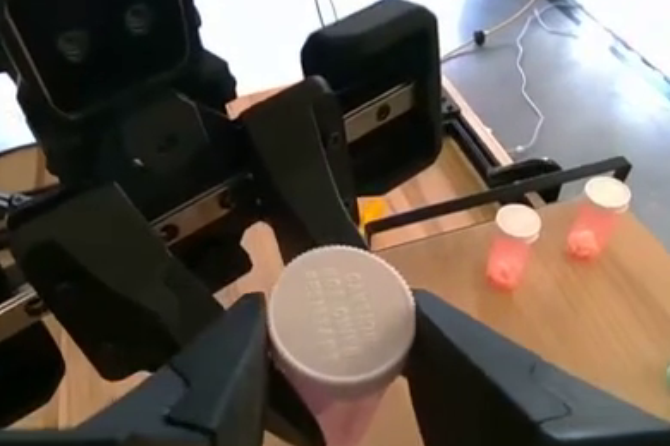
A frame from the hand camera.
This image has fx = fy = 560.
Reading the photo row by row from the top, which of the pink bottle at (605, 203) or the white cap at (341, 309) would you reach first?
the pink bottle
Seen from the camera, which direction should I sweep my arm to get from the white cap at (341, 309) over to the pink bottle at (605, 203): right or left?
right
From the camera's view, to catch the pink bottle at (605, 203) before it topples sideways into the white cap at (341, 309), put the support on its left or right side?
left
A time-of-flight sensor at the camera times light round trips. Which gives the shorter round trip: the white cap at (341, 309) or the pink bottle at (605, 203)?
the white cap
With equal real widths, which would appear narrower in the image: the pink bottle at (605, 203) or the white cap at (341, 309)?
the pink bottle
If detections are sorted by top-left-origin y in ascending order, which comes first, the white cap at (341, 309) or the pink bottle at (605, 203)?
the pink bottle
